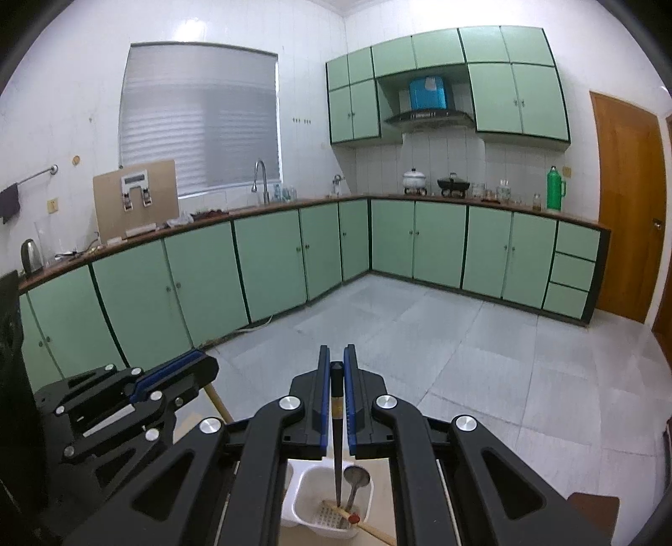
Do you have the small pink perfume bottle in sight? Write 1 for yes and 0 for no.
0
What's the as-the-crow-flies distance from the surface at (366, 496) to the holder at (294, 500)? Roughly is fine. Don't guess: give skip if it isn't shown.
3 inches.
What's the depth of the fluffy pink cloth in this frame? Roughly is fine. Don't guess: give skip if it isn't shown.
skip
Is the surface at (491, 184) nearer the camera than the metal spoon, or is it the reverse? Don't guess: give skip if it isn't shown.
The metal spoon.
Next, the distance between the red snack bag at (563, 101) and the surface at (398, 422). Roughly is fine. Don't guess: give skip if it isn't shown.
skip
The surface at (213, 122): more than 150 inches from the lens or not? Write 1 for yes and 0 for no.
0
